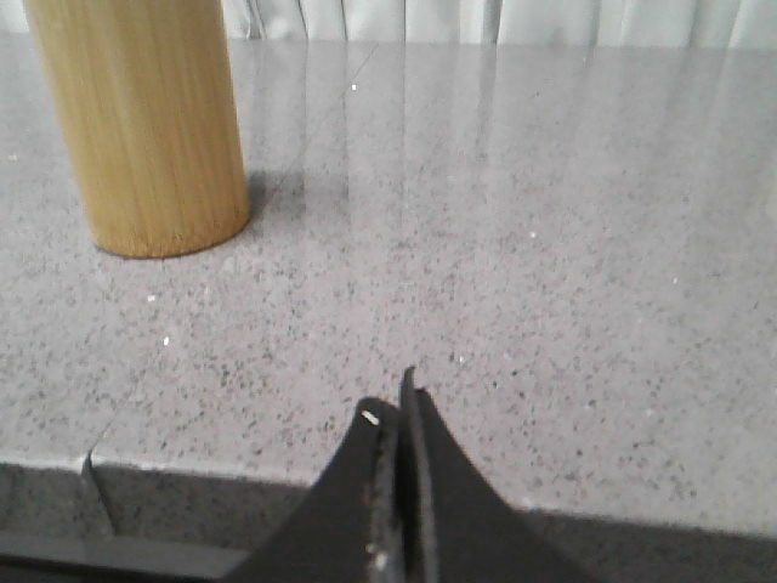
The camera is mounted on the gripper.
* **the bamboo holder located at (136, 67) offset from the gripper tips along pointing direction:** 16.1 cm
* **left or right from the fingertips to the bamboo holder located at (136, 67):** left
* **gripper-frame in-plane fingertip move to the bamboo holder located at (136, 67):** 10.5 cm left, 6.5 cm up
